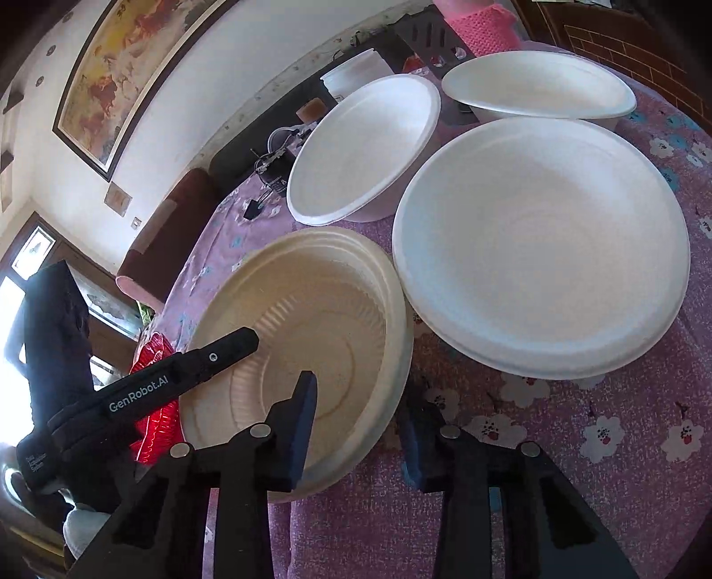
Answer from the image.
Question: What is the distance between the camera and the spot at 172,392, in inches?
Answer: Roughly 4.0 in

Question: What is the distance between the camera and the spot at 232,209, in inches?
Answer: Roughly 21.5 in

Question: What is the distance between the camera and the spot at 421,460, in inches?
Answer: Roughly 2.7 in

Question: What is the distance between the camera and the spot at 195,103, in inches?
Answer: Roughly 45.9 in

